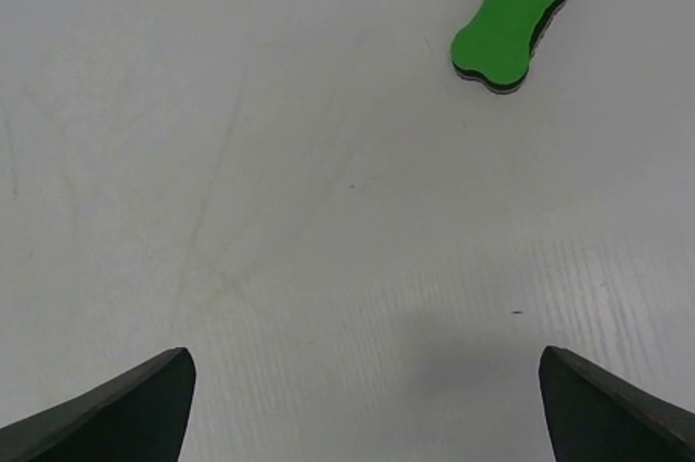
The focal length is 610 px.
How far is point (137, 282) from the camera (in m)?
0.353
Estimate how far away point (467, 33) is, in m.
0.306
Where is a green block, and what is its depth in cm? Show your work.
Position in the image: (494, 47)
Edges: (484, 0), (544, 30)
Span in pixels = sqrt((544 - 484)^2 + (30 - 0)^2) = 67 px
Physical span ≈ 3.4 cm
Distance from the camera = focal length * physical span / span in pixels = 610 * 3.4 / 67 = 31.0 cm
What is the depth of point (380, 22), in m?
0.330
